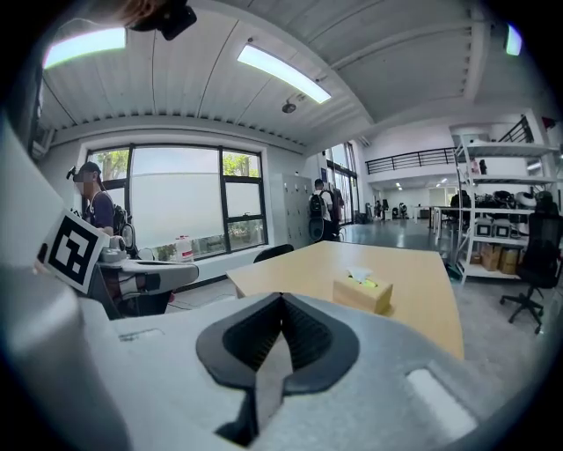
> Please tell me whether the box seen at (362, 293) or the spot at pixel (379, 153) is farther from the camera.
spot at pixel (379, 153)
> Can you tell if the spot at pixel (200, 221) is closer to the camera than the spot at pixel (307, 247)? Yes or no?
No
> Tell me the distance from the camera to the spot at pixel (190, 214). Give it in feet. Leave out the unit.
6.6
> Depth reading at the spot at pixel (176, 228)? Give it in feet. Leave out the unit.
6.1
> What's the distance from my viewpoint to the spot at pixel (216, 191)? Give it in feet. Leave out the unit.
7.4
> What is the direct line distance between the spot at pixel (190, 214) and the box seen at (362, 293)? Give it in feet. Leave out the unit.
8.2
